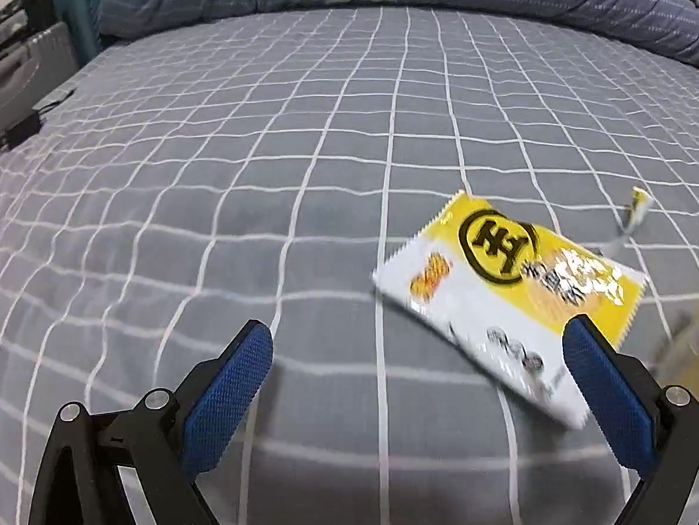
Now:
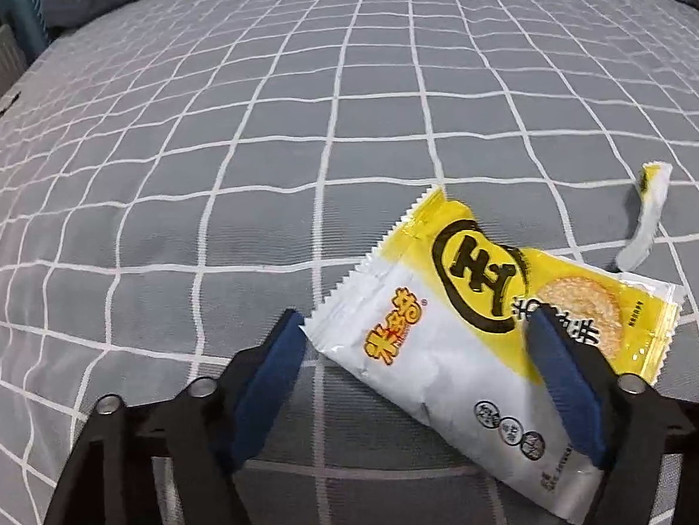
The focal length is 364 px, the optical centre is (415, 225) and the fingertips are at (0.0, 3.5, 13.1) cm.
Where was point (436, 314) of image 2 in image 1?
[460, 271]
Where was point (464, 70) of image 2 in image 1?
[488, 122]
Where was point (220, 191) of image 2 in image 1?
[307, 188]
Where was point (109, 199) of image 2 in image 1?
[203, 184]
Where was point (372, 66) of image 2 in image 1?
[418, 113]
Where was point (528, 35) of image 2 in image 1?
[541, 95]
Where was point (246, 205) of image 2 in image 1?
[326, 199]
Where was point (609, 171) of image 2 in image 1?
[594, 199]
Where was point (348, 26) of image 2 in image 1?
[396, 78]
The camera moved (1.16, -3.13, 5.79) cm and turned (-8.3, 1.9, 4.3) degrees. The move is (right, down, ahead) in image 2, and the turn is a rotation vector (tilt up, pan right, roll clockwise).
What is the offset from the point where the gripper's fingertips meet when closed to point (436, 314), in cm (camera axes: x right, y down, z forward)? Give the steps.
In image 1: (460, 271)
Lens distortion: small
With the camera's turn undone = (460, 271) rotated by (8.3, -1.9, -4.3) degrees = (449, 215)
Shift in y = 215 - 314 = -99 px
Pixels from centre = 215 - 225 = -10 px
Depth = (focal length · move down - pixels from centre · move ahead) / shift = (364 · (-3.13) - (-10) · 5.79) / (-99) = (-1139.32 - (-57.9)) / (-99) = -1081.42 / (-99) = 10.9 cm
Right of the camera = (x - centre x) · depth / focal length = (436 - 415) · 10.9 / 364 = 0.6 cm
Down from the camera = (y - centre y) · depth / focal length = (314 - 225) · 10.9 / 364 = 2.7 cm
Offset = (right, down, depth) - fingertips = (0.6, 2.7, 10.9) - (0.0, 3.5, 13.1) = (0.6, -0.8, -2.2) cm
Between the fingers? maybe
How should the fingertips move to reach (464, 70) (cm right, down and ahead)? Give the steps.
In image 1: (488, 122)
Lens distortion: too large to triangulate
Depth ≈ 22.0 cm
Right of the camera ≈ 3.2 cm
Down from the camera ≈ -10.1 cm
Offset = (right, down, depth) - fingertips = (3.2, -10.1, 22.0) - (0.0, 3.5, 13.1) = (3.2, -13.6, 8.9) cm
Between the fingers? no
